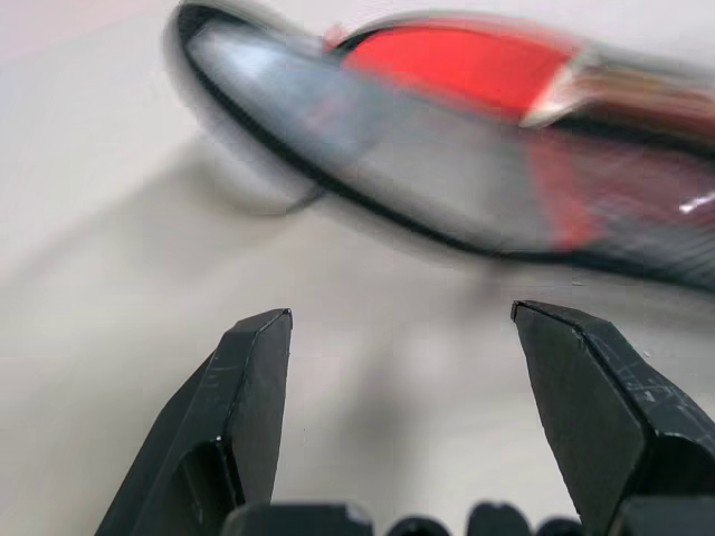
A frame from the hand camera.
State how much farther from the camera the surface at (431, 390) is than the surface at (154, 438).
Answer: 81 mm.
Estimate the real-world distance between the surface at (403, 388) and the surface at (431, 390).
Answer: 9 mm.
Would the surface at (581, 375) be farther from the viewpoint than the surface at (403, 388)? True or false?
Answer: False.
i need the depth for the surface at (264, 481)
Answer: 74 mm.
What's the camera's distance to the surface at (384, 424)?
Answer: 135 mm.
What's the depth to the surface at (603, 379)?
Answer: 69 mm.
